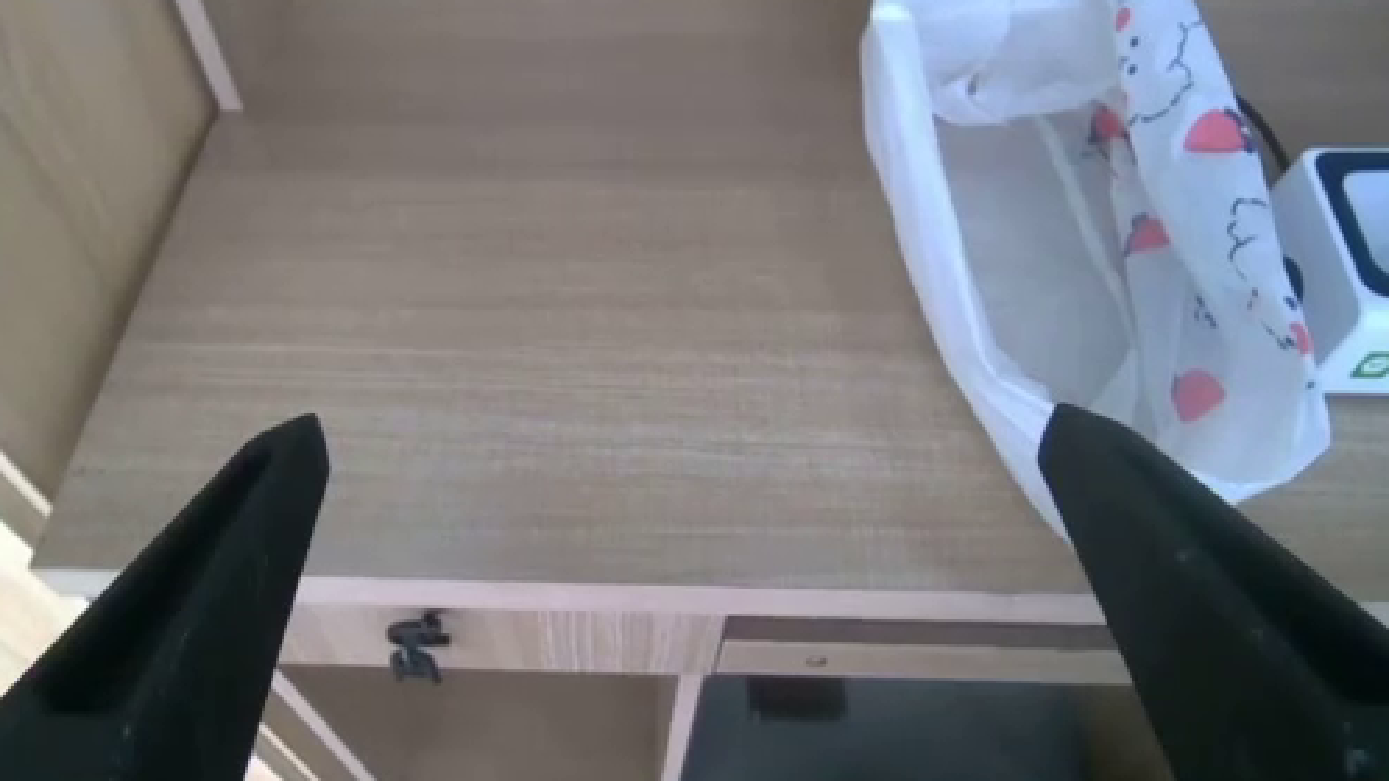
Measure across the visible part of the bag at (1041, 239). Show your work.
True size ≈ 15.9 cm
Edges: (913, 281), (1261, 168)
Size in the image = √((1261 − 913)² + (281 − 168)²) = 366 px
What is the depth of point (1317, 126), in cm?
59.8
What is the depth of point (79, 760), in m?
0.075
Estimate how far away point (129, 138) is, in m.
0.514
